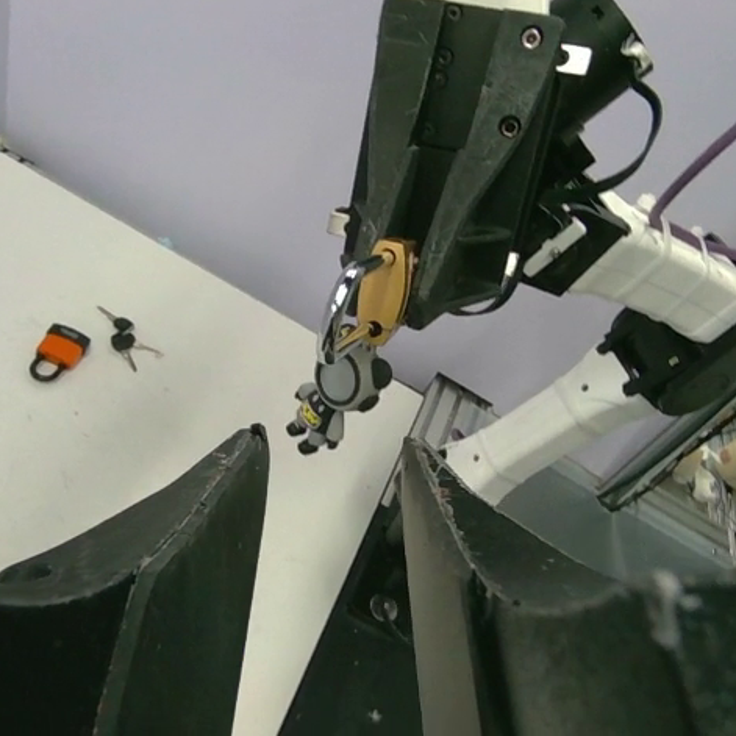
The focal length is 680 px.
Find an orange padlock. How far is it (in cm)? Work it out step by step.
Location: (61, 352)
Edges: (45, 381), (72, 328)
Apparent size = √((72 - 45)² + (381 - 328)²) = 59 px
Real size ≈ 6.6 cm
Distance from the camera = focal length × real size / apparent size = 680 × 6.6 / 59 = 76.1 cm
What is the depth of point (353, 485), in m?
0.81
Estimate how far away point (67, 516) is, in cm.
64.6
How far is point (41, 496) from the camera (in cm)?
65.0
